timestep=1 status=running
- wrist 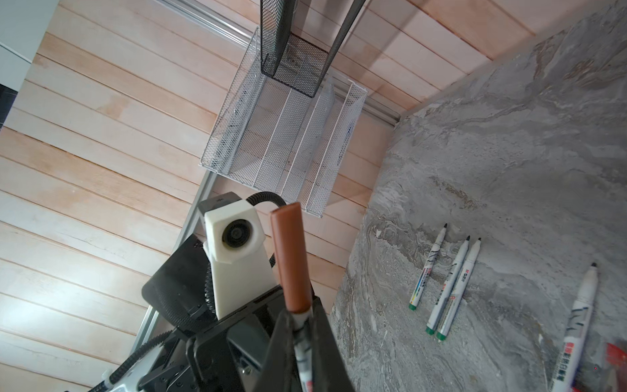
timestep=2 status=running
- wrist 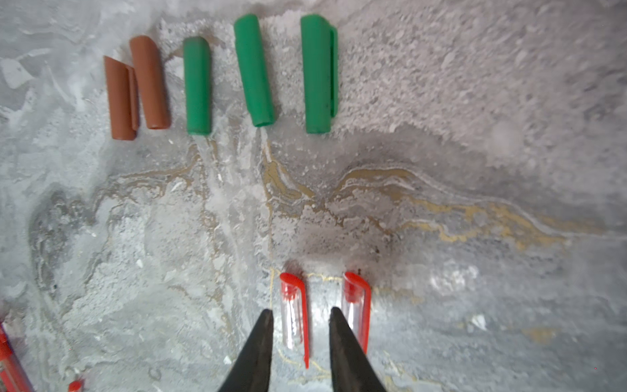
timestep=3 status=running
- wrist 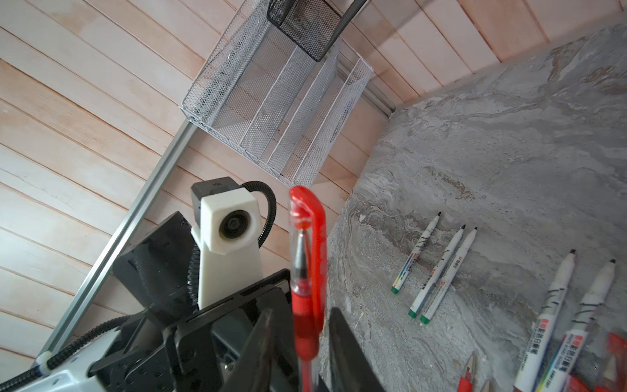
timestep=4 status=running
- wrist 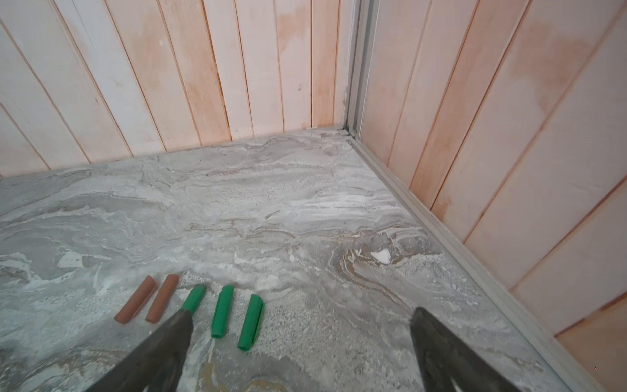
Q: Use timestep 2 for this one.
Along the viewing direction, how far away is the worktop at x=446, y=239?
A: 10.1 centimetres.
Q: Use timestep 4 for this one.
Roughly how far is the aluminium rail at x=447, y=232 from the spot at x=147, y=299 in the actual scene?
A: 36.0 centimetres.
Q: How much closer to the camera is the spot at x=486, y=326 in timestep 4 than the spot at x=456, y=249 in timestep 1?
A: 12.1 centimetres.
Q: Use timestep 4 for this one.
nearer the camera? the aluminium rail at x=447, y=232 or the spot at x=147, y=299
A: The spot at x=147, y=299.
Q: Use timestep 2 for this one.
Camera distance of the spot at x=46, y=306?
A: 19.8 centimetres.
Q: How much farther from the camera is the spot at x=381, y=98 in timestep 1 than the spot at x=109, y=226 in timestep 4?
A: 36.7 centimetres.
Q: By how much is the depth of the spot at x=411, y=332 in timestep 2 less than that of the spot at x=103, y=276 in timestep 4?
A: 13.1 centimetres.
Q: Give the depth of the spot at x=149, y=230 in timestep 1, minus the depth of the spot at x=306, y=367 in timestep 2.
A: 45.0 centimetres.
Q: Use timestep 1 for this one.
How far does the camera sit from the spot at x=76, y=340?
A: 53.8 centimetres.
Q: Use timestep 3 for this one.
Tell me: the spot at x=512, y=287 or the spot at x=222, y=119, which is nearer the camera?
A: The spot at x=512, y=287.
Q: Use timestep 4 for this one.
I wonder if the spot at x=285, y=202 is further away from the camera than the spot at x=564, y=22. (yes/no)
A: Yes.
